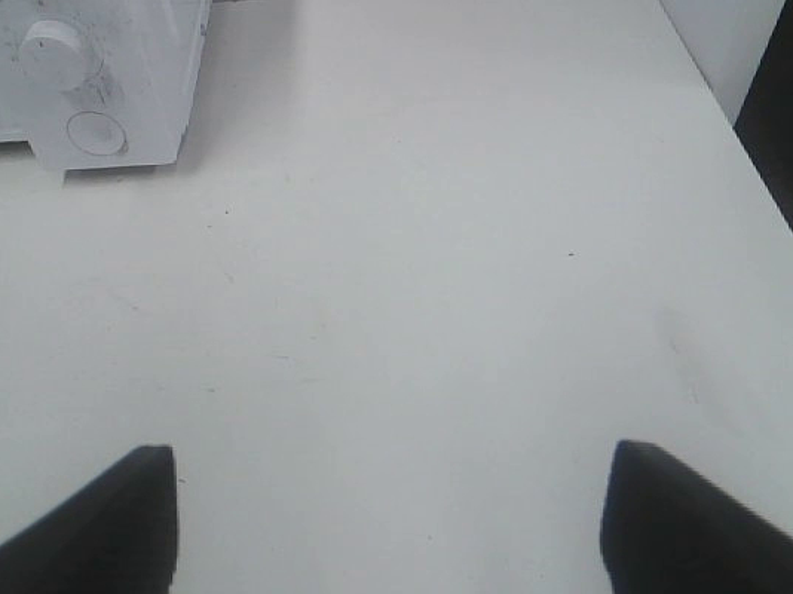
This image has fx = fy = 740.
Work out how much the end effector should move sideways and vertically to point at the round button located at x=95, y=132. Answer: 18.5 cm left, 0.2 cm up
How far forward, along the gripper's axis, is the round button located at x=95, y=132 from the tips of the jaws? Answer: 40.2 cm
